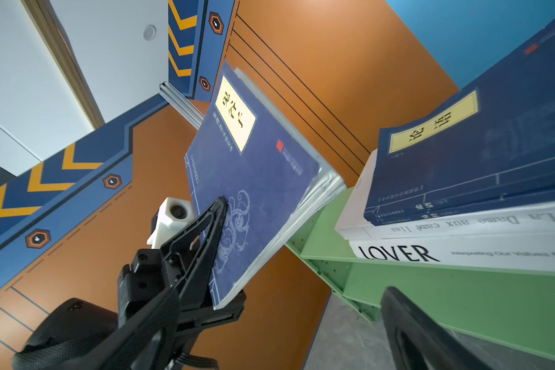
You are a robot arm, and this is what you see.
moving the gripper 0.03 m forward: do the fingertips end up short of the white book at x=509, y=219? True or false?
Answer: True
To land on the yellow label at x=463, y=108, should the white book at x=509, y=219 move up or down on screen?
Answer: Up
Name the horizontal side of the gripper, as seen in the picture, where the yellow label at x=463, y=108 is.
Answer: Right
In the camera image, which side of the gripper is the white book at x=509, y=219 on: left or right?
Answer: Right
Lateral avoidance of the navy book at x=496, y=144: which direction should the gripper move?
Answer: Left
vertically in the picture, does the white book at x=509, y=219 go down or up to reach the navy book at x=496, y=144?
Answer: Up
